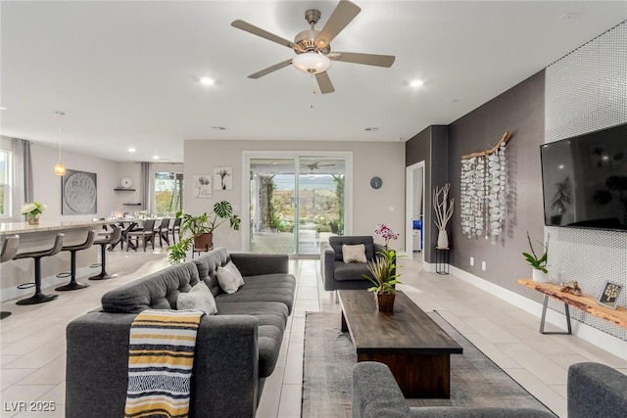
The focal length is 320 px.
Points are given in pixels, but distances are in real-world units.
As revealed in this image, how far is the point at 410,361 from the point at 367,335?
1.05ft

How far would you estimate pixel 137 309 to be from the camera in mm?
1753

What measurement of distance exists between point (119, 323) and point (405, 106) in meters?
4.48

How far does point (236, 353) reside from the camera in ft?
5.22

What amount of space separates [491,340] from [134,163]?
11.5 metres

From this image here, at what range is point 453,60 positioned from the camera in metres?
3.28

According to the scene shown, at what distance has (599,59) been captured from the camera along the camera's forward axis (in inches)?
112

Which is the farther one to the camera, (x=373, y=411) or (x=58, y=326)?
(x=58, y=326)

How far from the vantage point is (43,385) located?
88.4 inches

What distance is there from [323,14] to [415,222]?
22.4ft

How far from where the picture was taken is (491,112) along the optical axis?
4.51m

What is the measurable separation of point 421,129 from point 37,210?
648cm

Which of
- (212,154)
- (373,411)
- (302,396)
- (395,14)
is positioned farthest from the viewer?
(212,154)

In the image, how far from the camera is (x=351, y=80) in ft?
12.5

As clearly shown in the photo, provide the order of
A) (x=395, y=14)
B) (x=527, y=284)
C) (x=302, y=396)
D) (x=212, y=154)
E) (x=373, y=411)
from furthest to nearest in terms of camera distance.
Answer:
(x=212, y=154), (x=527, y=284), (x=395, y=14), (x=302, y=396), (x=373, y=411)

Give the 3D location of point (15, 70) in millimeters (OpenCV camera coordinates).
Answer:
(-3276, -1517, 3523)

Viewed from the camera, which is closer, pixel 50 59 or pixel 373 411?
pixel 373 411

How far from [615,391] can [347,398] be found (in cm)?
142

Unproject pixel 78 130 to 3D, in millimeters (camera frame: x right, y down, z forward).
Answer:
(-4679, -1563, 6398)

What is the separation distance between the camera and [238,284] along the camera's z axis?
3.12 m

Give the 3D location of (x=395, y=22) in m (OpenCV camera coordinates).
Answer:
(0.66, -1.51, 2.59)

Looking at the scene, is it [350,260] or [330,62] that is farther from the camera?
[350,260]

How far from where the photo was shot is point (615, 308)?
2.47m
